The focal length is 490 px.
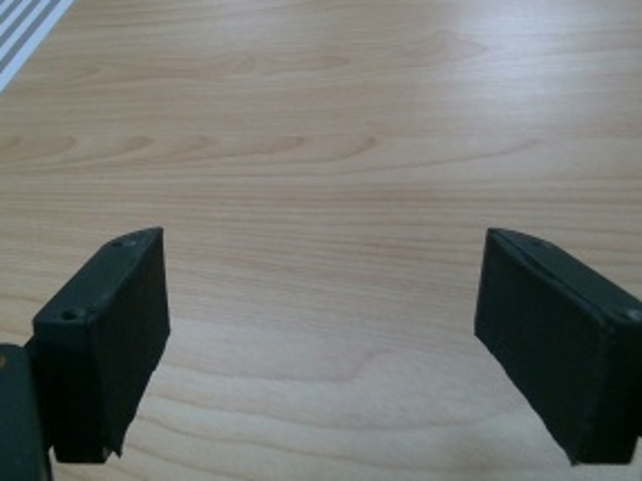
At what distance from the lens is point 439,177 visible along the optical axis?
0.200 m

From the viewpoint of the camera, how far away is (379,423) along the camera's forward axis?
0.500ft

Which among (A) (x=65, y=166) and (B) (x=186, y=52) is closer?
(A) (x=65, y=166)

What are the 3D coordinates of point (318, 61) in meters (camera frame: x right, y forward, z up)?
(-0.001, 0.258, 0.096)

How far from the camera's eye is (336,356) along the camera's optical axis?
0.166 m

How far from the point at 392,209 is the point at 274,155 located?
0.064 metres

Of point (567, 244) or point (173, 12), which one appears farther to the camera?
point (173, 12)

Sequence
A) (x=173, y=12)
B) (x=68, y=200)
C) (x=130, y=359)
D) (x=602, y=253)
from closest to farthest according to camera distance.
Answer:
(x=130, y=359) → (x=602, y=253) → (x=68, y=200) → (x=173, y=12)

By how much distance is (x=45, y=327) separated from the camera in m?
0.064

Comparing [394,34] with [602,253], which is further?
[394,34]

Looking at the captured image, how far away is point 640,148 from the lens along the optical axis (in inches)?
7.50

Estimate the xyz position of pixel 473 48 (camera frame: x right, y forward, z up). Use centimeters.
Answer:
(7.4, 24.0, 9.4)

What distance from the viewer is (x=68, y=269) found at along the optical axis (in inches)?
8.25

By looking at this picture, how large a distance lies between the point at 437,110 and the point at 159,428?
0.566 ft

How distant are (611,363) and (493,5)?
237mm

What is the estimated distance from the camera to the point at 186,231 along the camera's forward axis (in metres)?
0.209

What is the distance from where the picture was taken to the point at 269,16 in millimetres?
293

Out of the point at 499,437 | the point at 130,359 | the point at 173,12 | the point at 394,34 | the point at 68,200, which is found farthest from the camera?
the point at 173,12

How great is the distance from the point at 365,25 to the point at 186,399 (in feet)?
0.699

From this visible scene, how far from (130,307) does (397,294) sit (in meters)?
0.113

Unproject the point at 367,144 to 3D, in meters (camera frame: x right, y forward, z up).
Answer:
(0.021, 0.218, 0.043)

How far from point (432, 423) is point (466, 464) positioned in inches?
0.54

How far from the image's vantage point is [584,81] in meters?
0.214
